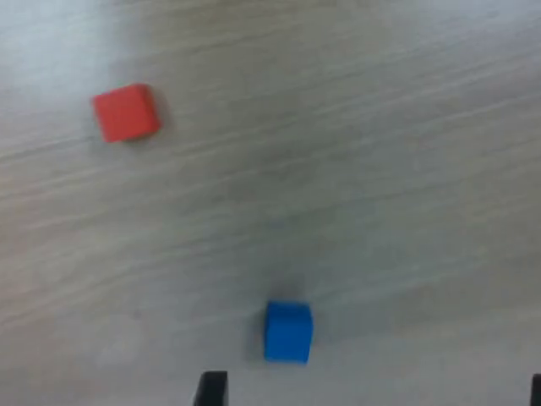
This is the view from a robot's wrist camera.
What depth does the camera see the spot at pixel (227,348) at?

It's roughly 32.1 cm from the lens.

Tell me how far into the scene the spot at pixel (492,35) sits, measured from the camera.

Roughly 29.2 cm.

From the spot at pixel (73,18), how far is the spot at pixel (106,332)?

Straight line: 18.2 cm.

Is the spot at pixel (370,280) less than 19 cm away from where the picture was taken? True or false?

False.

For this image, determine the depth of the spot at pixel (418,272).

Depth: 31.7 cm.

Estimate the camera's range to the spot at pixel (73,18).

Estimated at 28.3 cm.

